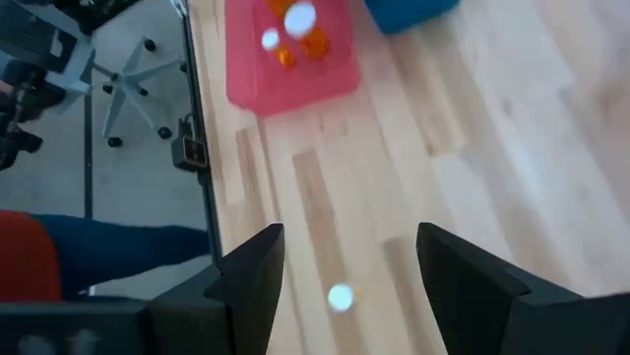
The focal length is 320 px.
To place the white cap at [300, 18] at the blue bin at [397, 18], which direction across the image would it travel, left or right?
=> Right.
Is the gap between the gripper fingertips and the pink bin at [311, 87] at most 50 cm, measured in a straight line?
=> Yep.
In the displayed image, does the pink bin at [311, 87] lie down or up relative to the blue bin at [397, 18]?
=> Down.
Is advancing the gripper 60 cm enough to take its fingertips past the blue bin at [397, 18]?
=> Yep.
